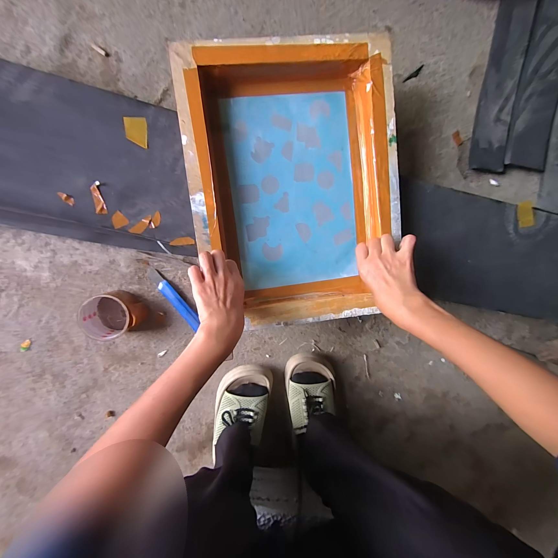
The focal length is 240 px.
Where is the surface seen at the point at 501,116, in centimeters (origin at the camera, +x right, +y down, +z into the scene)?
(43.1, -31.5, 46.4)

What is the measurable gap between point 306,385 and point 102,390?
408 mm

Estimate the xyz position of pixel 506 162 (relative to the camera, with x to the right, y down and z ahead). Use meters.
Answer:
(0.444, -0.228, 0.469)

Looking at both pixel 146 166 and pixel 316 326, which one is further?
pixel 316 326

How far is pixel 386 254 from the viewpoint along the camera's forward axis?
1.130 ft

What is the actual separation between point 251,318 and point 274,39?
0.406 meters

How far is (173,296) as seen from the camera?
0.459 meters

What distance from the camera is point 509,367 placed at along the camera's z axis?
0.800 ft

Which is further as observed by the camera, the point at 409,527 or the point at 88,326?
the point at 88,326

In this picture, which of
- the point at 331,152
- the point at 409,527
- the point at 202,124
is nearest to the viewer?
the point at 409,527

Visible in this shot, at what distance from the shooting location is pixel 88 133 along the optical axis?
0.360 m

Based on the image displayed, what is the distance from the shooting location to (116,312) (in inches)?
18.60

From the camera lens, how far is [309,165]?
39.6cm

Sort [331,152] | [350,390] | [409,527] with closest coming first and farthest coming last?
[409,527] < [331,152] < [350,390]

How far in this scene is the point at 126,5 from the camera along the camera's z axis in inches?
15.81

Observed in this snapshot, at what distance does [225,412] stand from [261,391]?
7.5cm

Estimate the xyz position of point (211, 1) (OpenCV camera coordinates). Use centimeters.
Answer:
(-11.6, -47.7, 41.2)

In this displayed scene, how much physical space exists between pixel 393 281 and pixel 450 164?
34.2 cm

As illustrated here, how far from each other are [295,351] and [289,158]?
1.218 ft

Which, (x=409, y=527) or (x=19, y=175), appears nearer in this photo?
(x=409, y=527)

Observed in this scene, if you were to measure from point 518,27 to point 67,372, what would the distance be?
1.072 metres

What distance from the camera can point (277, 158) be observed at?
1.280 feet

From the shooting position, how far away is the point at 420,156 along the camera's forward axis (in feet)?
1.584
